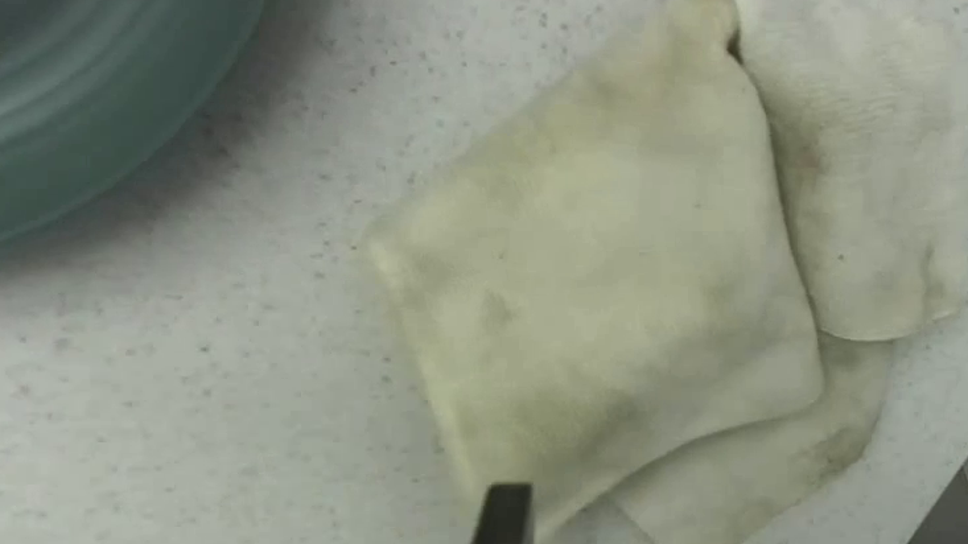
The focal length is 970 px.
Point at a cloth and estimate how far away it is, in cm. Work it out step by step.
Position in the image: (711, 202)
Opposite edges: (451, 463), (951, 87)
Span in the image = sqrt((951 - 451)^2 + (463 - 87)^2) = 626 px
Real span ≈ 18.2 cm
Depth = focal length * real span / span in the image = 970 * 18.2 / 626 = 28.2 cm
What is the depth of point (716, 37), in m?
0.247
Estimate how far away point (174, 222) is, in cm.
27.2
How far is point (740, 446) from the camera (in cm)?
34.3
